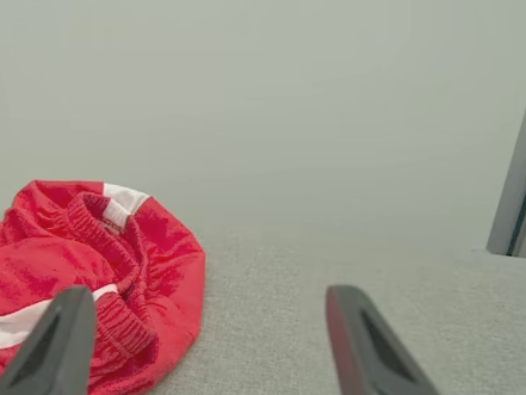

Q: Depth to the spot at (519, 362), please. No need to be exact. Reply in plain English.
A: 0.34 m or so.
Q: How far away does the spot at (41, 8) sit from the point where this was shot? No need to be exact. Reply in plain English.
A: Depth: 0.83 m.
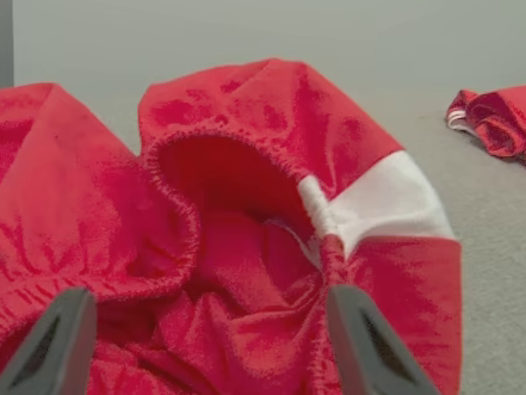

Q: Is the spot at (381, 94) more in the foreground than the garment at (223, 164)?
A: No
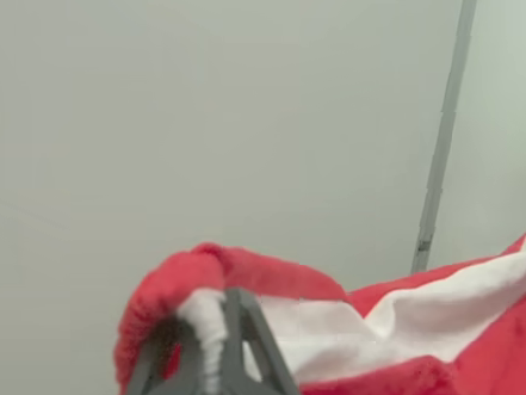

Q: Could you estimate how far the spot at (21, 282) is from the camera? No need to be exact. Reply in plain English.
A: Depth: 0.59 m.
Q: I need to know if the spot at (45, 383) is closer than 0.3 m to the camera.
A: No
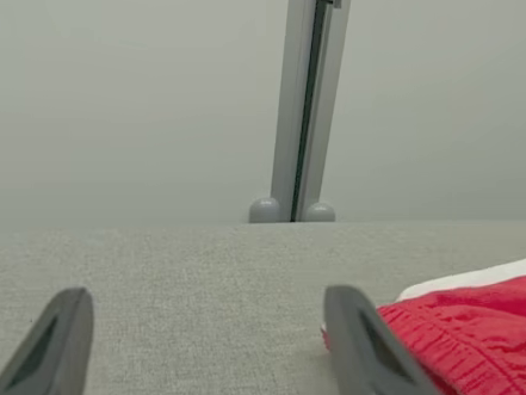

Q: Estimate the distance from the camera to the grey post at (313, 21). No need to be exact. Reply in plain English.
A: Estimated at 0.68 m.
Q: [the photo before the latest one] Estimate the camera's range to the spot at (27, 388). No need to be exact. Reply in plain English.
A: The spot at (27, 388) sits about 0.64 m away.
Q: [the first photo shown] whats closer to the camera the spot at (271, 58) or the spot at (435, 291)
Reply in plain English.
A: The spot at (435, 291) is closest.
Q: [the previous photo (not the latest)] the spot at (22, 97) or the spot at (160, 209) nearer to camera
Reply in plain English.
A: The spot at (22, 97) is closer to the camera.
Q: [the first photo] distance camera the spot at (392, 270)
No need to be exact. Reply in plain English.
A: Around 0.45 m.
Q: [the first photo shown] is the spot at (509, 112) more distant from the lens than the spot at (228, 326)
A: Yes
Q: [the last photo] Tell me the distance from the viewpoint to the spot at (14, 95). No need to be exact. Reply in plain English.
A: Approximately 0.65 m.
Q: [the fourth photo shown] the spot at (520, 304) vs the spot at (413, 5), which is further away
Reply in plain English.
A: The spot at (413, 5), I'd say.
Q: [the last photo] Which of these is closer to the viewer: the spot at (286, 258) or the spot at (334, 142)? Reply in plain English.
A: The spot at (286, 258) is closer.
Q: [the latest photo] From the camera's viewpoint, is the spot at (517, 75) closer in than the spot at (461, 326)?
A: No
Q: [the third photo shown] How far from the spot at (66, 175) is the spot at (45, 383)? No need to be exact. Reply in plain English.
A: About 0.26 m apart.
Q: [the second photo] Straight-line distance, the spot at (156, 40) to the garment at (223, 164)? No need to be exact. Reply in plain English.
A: Roughly 0.62 m.
